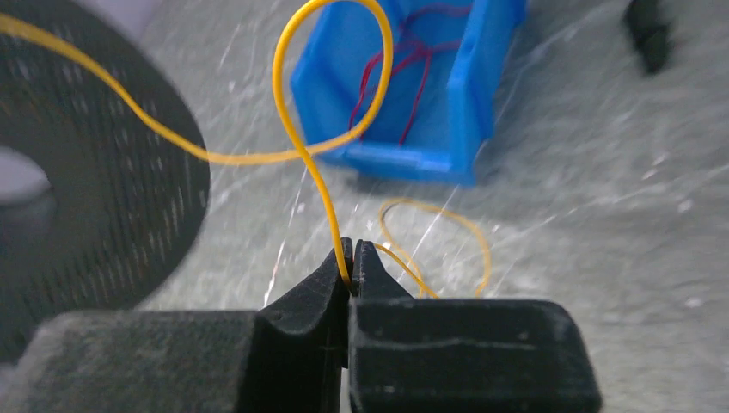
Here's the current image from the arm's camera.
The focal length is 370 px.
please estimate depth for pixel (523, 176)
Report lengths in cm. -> 31.7cm
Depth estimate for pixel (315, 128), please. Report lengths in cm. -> 33.6cm
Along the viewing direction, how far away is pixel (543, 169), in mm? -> 312mm
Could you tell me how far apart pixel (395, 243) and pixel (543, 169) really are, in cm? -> 14.1cm
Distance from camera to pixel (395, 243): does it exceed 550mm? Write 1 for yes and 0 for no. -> 0
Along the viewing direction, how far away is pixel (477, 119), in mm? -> 301mm
